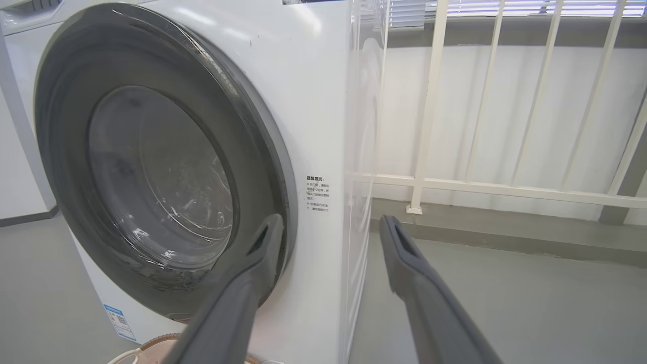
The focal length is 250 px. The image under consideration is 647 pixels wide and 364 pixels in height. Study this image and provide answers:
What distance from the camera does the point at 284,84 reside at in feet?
0.920

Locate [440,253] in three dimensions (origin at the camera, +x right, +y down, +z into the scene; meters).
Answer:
(0.475, 0.293, 0.986)

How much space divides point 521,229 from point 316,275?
3.556 ft

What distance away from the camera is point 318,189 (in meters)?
0.309

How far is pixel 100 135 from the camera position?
0.405 meters

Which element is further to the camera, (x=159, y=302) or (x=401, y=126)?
(x=401, y=126)

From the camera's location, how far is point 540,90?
885mm

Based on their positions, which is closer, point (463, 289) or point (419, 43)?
point (463, 289)

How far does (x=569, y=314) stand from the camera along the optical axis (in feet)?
2.229

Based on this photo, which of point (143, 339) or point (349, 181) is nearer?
point (349, 181)

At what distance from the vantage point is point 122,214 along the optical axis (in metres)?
0.457

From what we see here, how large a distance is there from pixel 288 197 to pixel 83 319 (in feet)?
2.847

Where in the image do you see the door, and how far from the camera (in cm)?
(151, 166), 47.2 cm

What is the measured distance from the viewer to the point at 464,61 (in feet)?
3.145

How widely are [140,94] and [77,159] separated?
170 millimetres

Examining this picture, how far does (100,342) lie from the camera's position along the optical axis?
0.622 metres

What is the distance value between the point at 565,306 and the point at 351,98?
37.42 inches

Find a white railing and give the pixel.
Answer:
(485, 188)

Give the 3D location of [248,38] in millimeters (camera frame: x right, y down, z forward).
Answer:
(-82, -160, 276)
